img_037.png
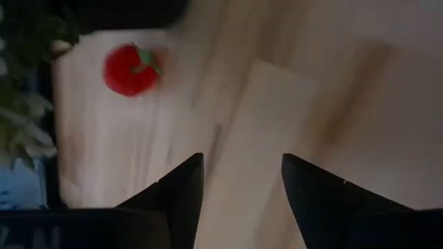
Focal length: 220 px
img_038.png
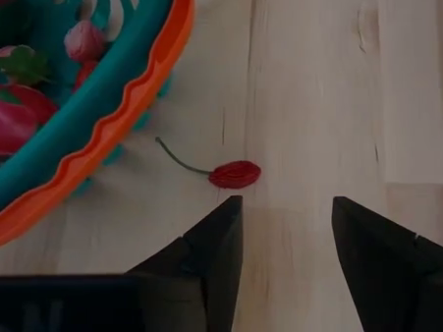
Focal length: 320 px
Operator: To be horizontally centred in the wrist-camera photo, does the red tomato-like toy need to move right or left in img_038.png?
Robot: right
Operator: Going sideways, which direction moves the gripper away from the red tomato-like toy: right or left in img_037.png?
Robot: right
